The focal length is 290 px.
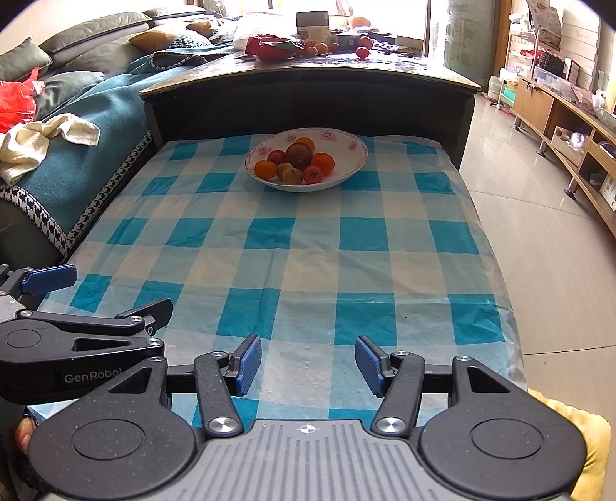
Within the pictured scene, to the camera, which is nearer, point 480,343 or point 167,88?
point 480,343

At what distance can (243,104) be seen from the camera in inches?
17.12

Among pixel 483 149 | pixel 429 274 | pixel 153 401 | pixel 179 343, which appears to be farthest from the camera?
pixel 483 149

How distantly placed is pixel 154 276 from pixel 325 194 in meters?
0.239

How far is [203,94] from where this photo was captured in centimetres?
42.0

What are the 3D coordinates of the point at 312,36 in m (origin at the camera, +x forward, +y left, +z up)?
(0.560, -0.010, 0.614)

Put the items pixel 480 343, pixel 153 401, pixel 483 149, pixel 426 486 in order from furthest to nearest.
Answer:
pixel 483 149, pixel 480 343, pixel 153 401, pixel 426 486

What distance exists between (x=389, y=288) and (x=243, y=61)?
1.909 ft

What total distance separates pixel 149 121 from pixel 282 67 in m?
0.299

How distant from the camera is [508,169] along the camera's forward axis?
952 millimetres

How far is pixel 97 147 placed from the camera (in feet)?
1.154

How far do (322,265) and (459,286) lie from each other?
14.3 cm

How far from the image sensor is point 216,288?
28.4cm

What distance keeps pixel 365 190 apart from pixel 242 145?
249mm

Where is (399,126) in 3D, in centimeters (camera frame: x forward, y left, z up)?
(43.9, -16.0, 25.6)

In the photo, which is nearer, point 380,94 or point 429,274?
point 429,274

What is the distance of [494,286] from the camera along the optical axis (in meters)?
0.253

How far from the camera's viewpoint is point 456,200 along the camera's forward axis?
0.342 metres

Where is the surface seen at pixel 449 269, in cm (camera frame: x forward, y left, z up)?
(27.2, -14.7, 0.2)

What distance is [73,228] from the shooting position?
0.332 metres

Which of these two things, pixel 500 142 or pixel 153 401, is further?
pixel 500 142

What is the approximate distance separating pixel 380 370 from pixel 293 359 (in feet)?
0.484

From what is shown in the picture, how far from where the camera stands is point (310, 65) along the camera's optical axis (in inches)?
14.61
